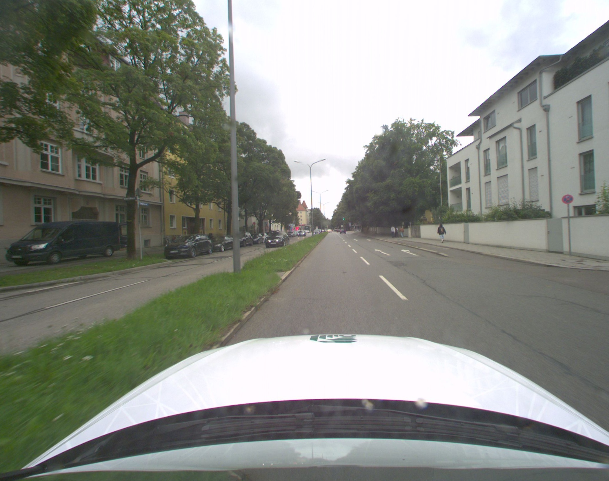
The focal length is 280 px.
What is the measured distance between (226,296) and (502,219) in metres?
18.3

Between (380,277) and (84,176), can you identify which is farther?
(84,176)

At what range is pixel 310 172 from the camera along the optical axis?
36062 mm

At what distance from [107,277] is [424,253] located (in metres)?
16.4

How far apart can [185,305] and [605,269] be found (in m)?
12.6

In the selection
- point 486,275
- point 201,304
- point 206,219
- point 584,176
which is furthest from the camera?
point 206,219

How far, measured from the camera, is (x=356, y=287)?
24.2 feet

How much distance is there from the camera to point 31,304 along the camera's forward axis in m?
7.65

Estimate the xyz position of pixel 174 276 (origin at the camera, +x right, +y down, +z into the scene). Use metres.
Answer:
(-4.87, 1.33, 11.36)

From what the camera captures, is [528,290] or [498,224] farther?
[498,224]

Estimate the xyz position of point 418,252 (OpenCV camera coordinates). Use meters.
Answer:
(7.48, 0.74, 17.71)

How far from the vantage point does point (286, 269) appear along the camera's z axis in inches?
392

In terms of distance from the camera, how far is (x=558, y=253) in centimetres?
1197

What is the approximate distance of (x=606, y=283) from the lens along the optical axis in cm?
653

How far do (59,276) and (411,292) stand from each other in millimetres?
13801

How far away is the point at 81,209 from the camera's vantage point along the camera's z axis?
24.1 m

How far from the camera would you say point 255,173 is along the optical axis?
101ft

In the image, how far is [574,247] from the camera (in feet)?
36.8

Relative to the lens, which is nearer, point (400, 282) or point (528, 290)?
point (528, 290)

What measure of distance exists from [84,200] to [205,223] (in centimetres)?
2103

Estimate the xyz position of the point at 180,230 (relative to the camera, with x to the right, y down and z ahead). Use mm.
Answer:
(-15622, -1373, 37643)

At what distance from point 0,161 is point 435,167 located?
162 ft

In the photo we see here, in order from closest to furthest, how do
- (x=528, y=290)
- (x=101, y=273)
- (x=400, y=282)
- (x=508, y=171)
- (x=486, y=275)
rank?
1. (x=528, y=290)
2. (x=400, y=282)
3. (x=486, y=275)
4. (x=101, y=273)
5. (x=508, y=171)
